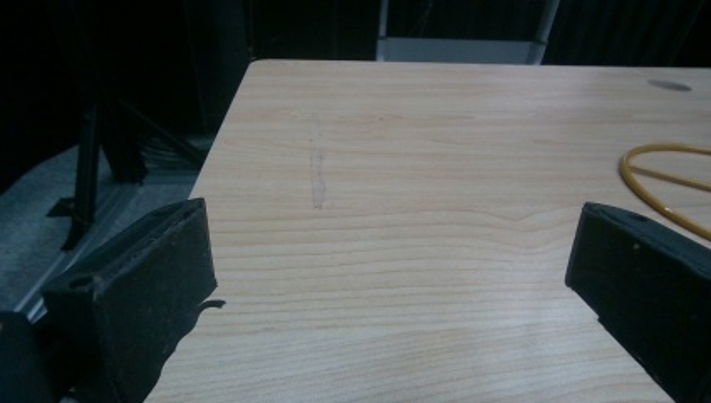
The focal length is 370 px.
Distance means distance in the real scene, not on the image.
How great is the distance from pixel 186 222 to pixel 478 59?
191.6 cm

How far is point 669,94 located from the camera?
0.451 m

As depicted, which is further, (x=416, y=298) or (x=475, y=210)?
(x=475, y=210)

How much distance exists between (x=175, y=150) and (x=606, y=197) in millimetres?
1277

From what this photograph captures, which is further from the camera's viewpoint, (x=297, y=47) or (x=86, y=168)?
(x=297, y=47)

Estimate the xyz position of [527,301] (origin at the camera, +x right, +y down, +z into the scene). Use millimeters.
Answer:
(82, 47, 173)

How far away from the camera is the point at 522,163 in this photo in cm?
28.5

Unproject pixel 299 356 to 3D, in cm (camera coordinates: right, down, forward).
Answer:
(-2.3, 6.2, 14.5)

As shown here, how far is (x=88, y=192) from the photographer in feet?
3.419

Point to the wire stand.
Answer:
(676, 178)

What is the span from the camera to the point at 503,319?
0.538ft

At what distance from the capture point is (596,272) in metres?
0.082

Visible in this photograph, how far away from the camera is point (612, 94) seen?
44.0 cm

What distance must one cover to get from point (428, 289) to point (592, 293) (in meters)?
0.098

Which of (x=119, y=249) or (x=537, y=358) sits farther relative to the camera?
(x=537, y=358)

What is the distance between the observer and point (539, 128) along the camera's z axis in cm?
34.3

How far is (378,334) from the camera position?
155 millimetres

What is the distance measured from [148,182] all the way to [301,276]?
1.262 metres
